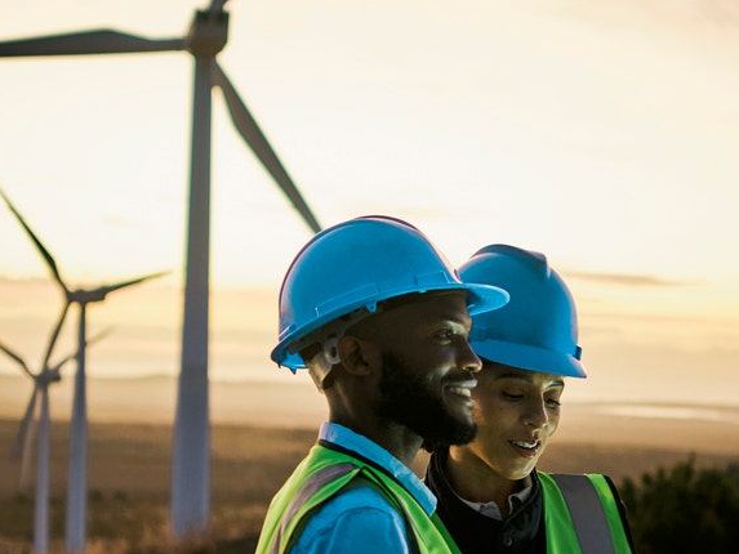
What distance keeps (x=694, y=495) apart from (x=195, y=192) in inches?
393

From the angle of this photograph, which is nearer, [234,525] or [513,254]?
[513,254]

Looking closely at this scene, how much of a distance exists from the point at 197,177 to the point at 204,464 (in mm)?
4898

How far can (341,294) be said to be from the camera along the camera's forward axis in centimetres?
246

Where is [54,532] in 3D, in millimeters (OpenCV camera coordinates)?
(-16510, 13516, 69028)

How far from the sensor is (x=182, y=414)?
2227 cm

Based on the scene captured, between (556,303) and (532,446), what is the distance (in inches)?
15.6

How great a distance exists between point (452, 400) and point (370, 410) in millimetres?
154

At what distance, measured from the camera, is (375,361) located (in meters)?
2.45

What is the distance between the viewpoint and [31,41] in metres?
21.6

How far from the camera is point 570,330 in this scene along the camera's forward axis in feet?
11.1

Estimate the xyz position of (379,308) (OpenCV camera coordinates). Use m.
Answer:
(0.02, 0.06, 2.45)

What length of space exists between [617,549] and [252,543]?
16535mm

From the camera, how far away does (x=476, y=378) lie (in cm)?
250

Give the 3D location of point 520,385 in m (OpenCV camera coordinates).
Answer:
(0.38, 0.27, 3.24)

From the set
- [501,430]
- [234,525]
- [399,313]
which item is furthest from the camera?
[234,525]

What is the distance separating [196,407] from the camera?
22353 mm

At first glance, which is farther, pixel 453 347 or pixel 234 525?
pixel 234 525

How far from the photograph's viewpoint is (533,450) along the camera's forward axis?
10.3 feet

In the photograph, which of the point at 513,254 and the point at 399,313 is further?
the point at 513,254

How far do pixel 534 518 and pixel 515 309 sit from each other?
1.73ft

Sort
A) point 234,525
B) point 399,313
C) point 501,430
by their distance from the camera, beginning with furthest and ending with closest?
point 234,525
point 501,430
point 399,313

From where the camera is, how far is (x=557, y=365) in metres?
3.27
